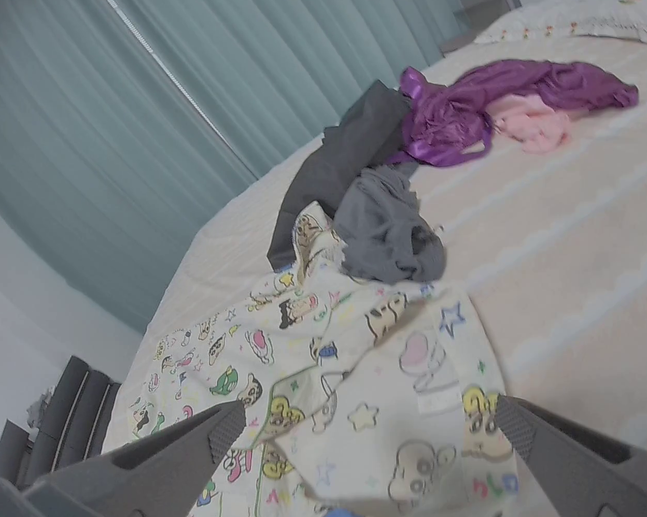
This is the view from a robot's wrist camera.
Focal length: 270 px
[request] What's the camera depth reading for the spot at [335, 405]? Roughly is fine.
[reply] roughly 0.20 m
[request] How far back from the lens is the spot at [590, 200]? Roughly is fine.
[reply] roughly 0.16 m
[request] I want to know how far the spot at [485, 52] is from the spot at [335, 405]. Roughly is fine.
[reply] roughly 1.11 m
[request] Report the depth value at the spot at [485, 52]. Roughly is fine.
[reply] roughly 0.69 m
